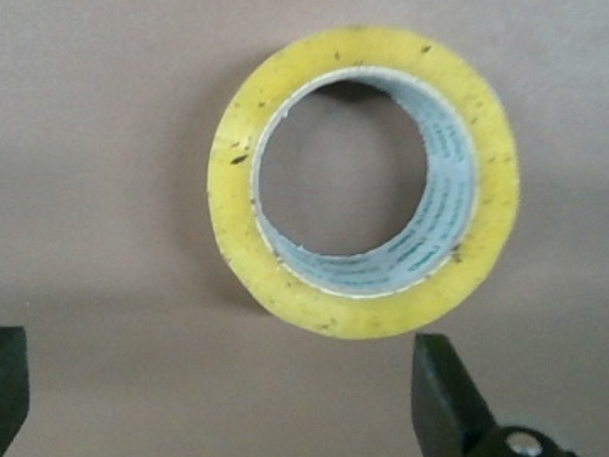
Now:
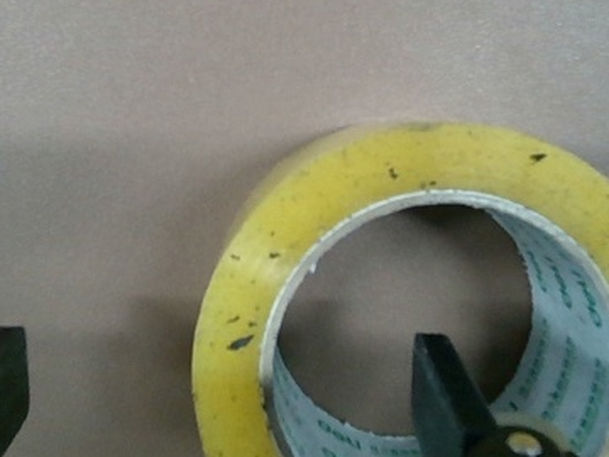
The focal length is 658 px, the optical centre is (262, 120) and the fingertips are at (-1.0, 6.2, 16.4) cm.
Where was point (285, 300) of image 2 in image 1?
[267, 136]
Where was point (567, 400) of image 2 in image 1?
[443, 215]
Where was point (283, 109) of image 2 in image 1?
[263, 27]
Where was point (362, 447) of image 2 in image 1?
[311, 258]
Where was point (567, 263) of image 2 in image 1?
[444, 121]
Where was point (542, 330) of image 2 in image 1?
[432, 182]
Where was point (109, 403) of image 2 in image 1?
[135, 229]
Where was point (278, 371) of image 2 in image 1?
[258, 192]
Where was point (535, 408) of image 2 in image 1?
[424, 227]
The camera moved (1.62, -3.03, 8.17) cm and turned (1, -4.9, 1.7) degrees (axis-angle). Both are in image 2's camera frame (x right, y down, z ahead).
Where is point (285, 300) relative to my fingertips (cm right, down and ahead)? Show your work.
In image 1: (267, 136)
Lens distortion: small
With the camera's turn undone = (267, 136) rotated by (-1, 4.9, -1.7) degrees = (324, 147)
Parallax in y = 147 - 300 = -153 px
Pixels from centre = 147 - 120 = 27 px
Depth = (focal length * move down - pixels from centre * move ahead) / parallax = (658 * (-3.03) - 27 * 8.17) / (-153) = (-1993.74 - 220.59) / (-153) = -2214.33 / (-153) = 14.5 cm
Right of the camera = (x - centre x) * depth / focal length = (285 - 262) * 14.5 / 658 = 0.5 cm
Down from the camera = (y - centre y) * depth / focal length = (300 - 120) * 14.5 / 658 = 4.0 cm
From the fingertips = (right, down, depth) - fingertips = (0.5, 4.0, 14.5) - (-1.0, 6.2, 16.4) = (1.5, -2.2, -1.9) cm
Is that point where the fingertips would close? no
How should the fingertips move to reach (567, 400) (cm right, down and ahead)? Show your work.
In image 1: (443, 215)
Lens distortion: small
With the camera's turn undone = (443, 215) rotated by (-1, 4.9, -1.7) degrees = (509, 223)
Parallax in y = 223 - 400 = -177 px
Pixels from centre = 223 - 120 = 103 px
Depth = (focal length * move down - pixels from centre * move ahead) / parallax = (658 * (-3.03) - 103 * 8.17) / (-177) = (-1993.74 - 841.51) / (-177) = -2835.25 / (-177) = 16.0 cm
Right of the camera = (x - centre x) * depth / focal length = (567 - 262) * 16.0 / 658 = 7.4 cm
Down from the camera = (y - centre y) * depth / focal length = (400 - 120) * 16.0 / 658 = 6.8 cm
From the fingertips = (right, down, depth) - fingertips = (7.4, 6.8, 16.0) - (-1.0, 6.2, 16.4) = (8.4, 0.6, -0.4) cm
Is that point where the fingertips would close? no
